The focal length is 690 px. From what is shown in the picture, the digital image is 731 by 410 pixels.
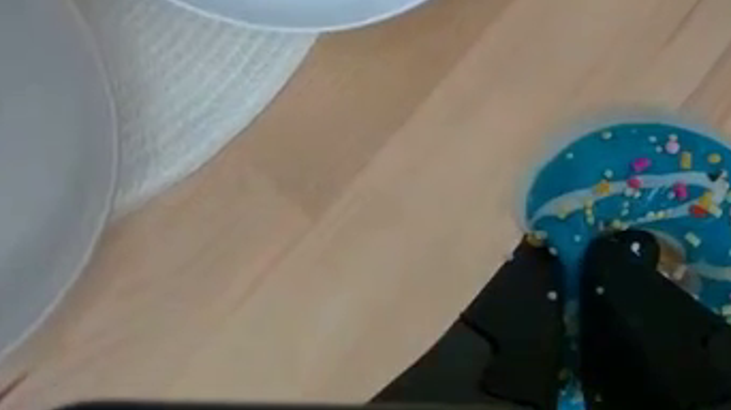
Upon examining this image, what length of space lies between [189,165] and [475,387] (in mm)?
241

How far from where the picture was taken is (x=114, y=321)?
0.29 meters

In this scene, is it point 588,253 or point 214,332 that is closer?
point 588,253

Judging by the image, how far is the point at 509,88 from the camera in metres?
0.30

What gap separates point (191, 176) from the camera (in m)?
0.29

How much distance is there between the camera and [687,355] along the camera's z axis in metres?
0.06

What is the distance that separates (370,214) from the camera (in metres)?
0.30

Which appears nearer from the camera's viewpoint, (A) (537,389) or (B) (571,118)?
(A) (537,389)

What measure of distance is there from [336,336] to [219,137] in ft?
0.31

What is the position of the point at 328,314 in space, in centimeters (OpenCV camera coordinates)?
(-1.4, 4.5, 29.6)

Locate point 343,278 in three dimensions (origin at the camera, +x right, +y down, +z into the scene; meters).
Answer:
(-0.008, 0.030, 0.296)

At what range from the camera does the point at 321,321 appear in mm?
295

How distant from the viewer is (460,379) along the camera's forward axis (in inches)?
2.45

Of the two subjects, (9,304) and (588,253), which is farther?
(9,304)

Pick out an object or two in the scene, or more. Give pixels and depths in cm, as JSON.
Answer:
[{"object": "light blue sprinkled donut", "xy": [663, 248], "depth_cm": 9.5}]

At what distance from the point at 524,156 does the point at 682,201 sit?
0.21 metres

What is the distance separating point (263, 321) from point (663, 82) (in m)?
0.21

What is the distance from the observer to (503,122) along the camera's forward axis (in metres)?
0.30
